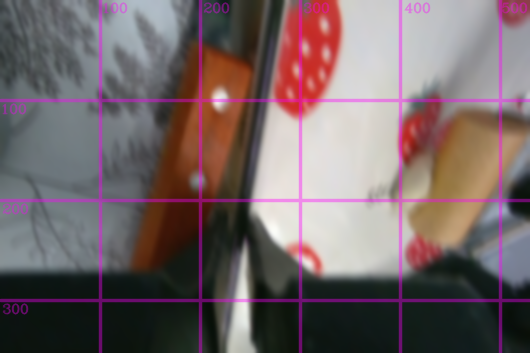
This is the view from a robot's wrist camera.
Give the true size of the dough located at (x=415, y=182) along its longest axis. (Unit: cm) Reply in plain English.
End to end, the dough located at (x=415, y=182) spans about 5.2 cm.

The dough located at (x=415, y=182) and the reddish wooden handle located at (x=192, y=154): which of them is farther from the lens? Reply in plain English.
For the dough located at (x=415, y=182) versus the reddish wooden handle located at (x=192, y=154), the deeper object is the dough.

